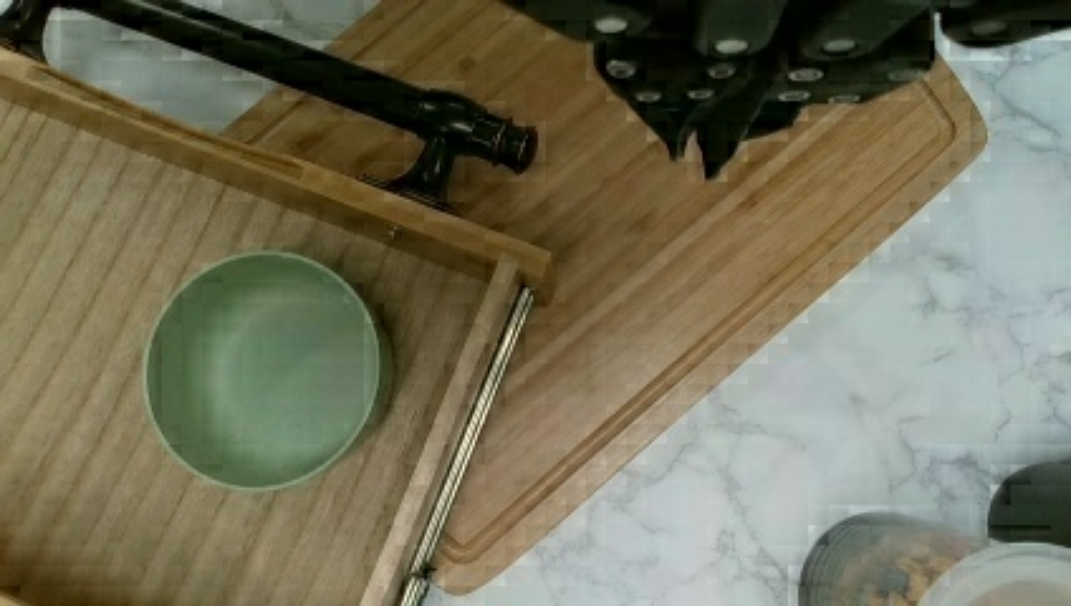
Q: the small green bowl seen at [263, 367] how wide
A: 12.1 cm
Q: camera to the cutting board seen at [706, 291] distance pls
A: 43.6 cm
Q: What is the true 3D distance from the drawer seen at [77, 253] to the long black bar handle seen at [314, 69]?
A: 18.5 cm
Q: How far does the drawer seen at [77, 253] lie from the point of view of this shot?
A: 44.2 cm
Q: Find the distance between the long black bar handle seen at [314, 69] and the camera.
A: 38.2 cm
